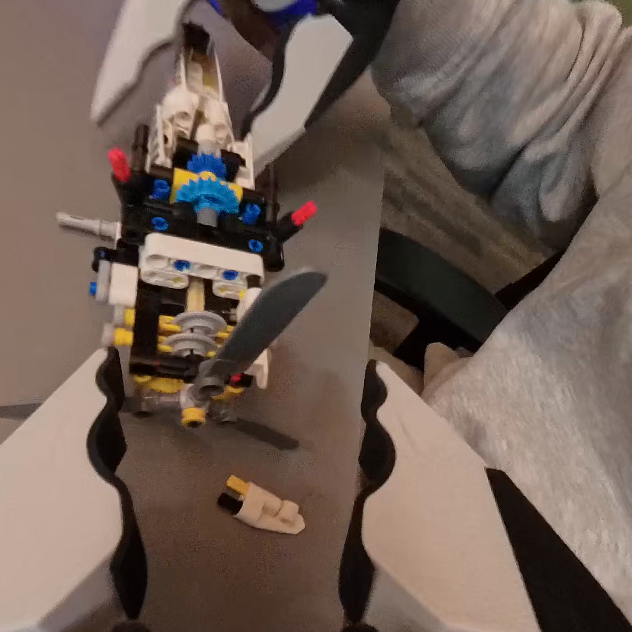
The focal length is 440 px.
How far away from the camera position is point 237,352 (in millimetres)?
120

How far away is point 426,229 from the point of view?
2.133 meters

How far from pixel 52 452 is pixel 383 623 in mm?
70

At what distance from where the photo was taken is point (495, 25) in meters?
0.333

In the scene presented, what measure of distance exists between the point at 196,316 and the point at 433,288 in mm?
371

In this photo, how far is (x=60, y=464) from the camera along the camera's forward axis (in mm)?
78

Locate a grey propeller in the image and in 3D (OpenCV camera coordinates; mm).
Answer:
(261, 322), at (-14, 3, 112)

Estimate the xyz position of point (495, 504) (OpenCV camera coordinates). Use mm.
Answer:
(32, 35, 81)

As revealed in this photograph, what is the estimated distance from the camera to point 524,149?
393 mm

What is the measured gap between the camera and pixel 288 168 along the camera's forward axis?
12.96 inches

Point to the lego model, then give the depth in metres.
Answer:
[192, 283], 0.148 metres

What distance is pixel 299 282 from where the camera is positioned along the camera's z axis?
4.08 inches

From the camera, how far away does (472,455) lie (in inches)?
3.71

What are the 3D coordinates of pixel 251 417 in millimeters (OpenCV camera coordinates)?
(-29, 45, 186)
